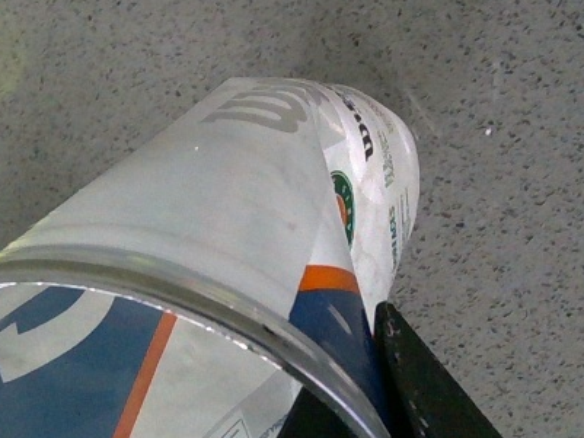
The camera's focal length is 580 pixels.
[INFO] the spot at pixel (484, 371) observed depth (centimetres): 27.5
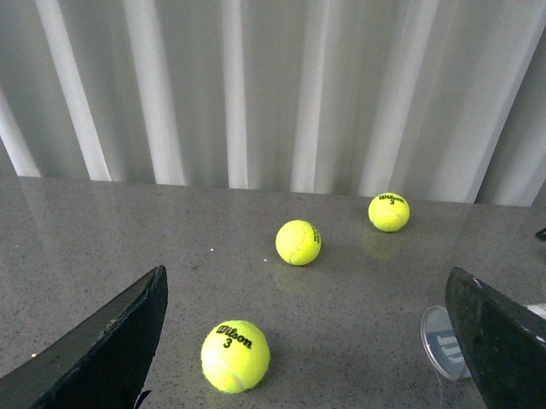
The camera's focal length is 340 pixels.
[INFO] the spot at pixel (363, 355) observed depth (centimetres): 38.9
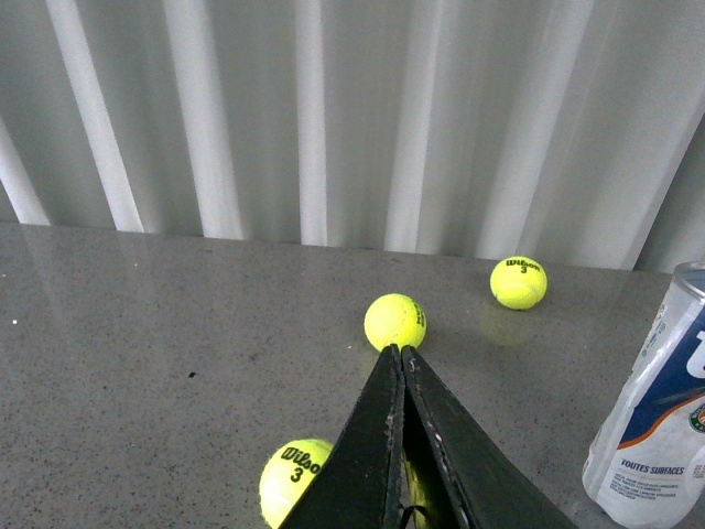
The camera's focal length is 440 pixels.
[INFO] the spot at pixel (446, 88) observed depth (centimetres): 55.0
